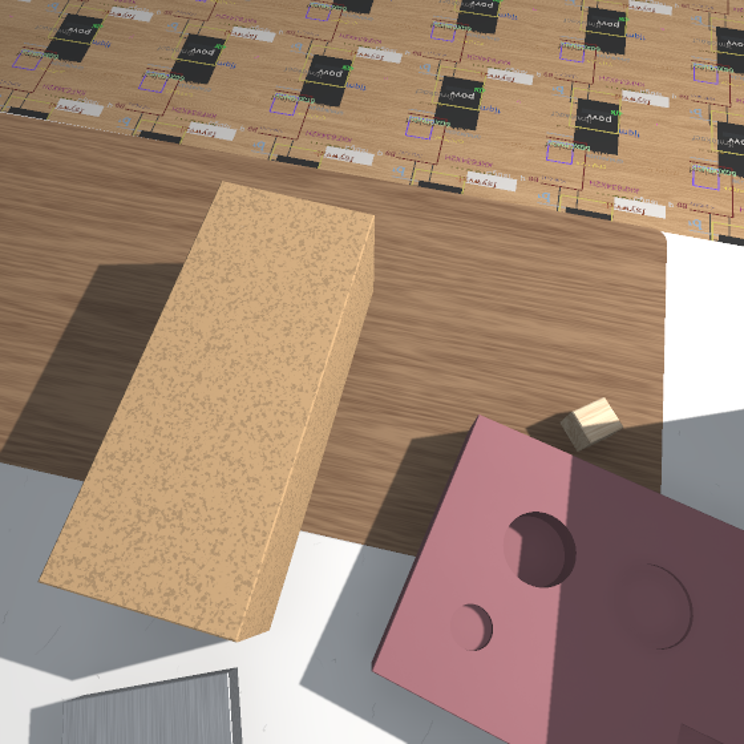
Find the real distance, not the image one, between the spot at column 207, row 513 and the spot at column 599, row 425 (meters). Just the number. 0.230
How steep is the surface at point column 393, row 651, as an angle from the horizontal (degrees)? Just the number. 0
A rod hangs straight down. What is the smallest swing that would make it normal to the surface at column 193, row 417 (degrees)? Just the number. 0
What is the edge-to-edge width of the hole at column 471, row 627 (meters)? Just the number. 0.022
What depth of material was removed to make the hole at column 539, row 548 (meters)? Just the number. 0.019
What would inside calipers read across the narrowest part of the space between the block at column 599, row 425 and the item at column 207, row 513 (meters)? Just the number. 0.142
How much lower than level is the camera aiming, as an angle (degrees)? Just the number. 68
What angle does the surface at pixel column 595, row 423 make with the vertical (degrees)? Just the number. 90
